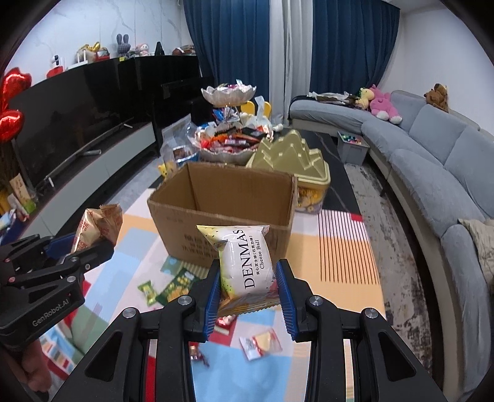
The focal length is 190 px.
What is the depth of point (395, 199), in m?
1.108
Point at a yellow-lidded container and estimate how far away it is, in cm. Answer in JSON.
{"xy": [290, 155], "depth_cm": 41.1}
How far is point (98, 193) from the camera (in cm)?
106.3
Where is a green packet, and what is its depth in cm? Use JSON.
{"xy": [181, 285], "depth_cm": 32.0}
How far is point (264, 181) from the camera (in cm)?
35.5
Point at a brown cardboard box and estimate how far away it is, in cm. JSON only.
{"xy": [210, 194], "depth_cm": 41.5}
